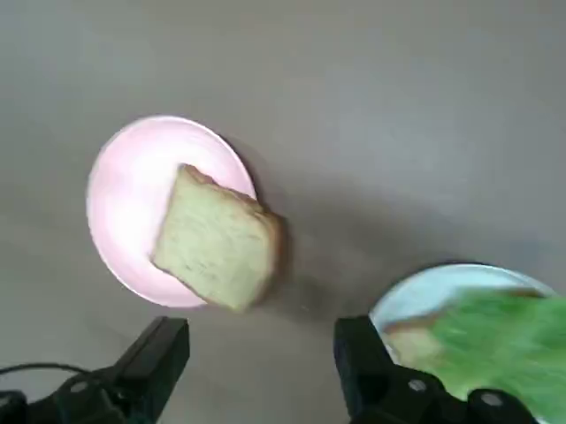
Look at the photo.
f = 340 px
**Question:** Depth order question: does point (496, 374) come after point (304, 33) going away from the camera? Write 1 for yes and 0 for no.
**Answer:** 0

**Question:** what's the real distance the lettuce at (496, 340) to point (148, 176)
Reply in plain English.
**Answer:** They're about 0.370 m apart.

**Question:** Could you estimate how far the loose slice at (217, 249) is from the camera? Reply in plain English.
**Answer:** Depth: 0.325 m.

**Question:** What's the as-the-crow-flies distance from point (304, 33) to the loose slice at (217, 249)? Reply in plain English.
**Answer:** Approximately 0.223 m.

